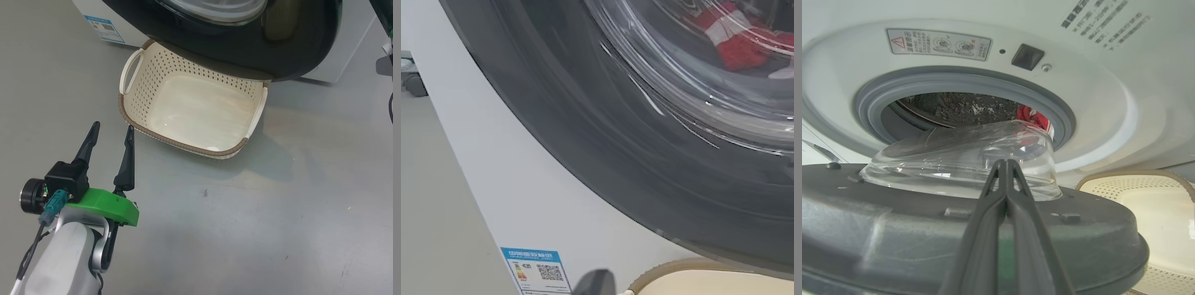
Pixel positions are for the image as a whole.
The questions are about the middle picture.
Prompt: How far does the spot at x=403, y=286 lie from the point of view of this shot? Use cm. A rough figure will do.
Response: 59 cm

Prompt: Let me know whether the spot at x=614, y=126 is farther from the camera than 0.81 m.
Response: Nope

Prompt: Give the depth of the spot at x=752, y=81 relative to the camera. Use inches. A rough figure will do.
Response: 14 in

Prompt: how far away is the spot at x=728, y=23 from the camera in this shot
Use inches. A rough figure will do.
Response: 15 in

